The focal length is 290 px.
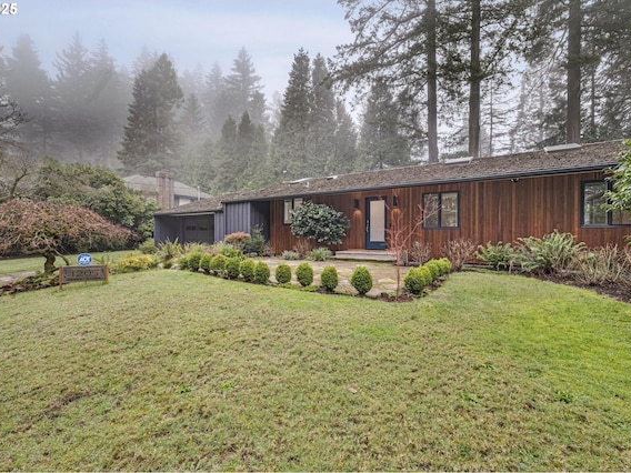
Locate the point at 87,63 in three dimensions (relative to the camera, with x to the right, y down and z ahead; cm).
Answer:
(-2904, -2199, 3724)

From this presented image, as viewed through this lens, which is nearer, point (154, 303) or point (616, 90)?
point (154, 303)

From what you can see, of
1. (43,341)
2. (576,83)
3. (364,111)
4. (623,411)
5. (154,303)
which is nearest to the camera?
(623,411)

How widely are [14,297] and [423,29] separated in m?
15.6

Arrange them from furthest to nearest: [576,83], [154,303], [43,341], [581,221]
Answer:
[576,83] > [581,221] > [154,303] > [43,341]

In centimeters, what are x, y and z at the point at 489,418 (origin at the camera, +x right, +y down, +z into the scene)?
(131, 137, 214)

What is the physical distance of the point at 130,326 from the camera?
3.98 meters

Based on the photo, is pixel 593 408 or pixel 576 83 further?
pixel 576 83

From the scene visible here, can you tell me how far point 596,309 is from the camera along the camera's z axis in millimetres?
3992

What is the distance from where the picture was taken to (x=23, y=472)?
1985mm

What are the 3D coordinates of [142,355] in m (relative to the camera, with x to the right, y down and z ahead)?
(-1.94, 1.34, 3.27)

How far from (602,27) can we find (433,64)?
18.6ft

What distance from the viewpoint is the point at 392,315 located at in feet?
12.9

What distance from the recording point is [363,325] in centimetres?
367

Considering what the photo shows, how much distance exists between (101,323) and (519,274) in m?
7.99

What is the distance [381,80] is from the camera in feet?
44.5

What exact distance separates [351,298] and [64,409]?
362 centimetres

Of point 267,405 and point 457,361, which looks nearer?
point 267,405

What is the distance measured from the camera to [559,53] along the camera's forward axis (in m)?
11.3

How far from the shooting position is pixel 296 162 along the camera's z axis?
2625 centimetres

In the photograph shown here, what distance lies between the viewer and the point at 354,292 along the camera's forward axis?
5152 millimetres

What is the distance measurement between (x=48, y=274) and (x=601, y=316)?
10598 mm

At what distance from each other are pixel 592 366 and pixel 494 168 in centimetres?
692
